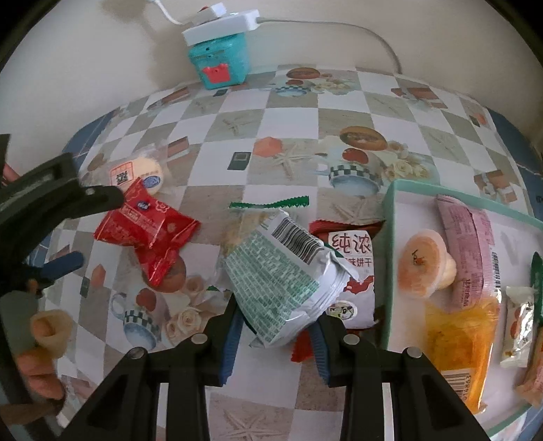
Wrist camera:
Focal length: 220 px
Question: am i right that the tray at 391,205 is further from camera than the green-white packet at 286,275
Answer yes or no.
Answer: Yes

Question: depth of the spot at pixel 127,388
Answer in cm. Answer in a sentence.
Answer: It's 4.1 centimetres away.

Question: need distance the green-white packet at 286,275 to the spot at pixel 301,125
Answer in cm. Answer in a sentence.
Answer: I'd say 18.8 centimetres.

